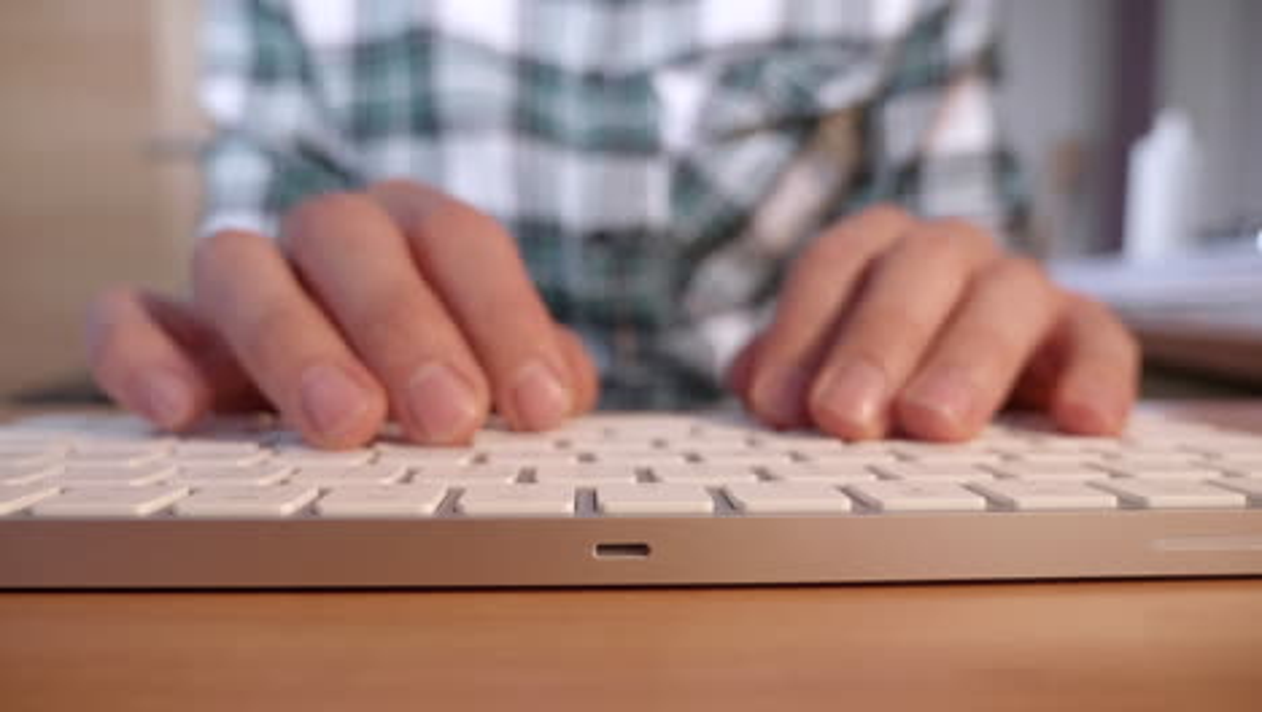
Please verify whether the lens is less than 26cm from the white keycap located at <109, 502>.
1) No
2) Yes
2)

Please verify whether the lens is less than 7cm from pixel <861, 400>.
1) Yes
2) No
2)

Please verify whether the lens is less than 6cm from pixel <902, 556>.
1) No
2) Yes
1)

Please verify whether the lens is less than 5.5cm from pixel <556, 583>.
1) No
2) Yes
1)

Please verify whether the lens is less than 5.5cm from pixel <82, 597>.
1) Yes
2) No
2)

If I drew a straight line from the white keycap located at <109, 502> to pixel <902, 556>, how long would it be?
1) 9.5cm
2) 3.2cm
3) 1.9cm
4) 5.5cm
1)

